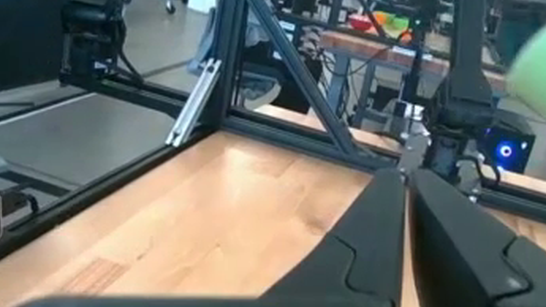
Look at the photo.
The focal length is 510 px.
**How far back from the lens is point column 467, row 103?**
approx. 689 mm

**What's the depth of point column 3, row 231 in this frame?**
approx. 471 mm

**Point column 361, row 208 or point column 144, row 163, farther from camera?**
point column 144, row 163

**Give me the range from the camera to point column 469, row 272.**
approx. 67 mm

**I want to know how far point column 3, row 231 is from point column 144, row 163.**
approx. 222 mm

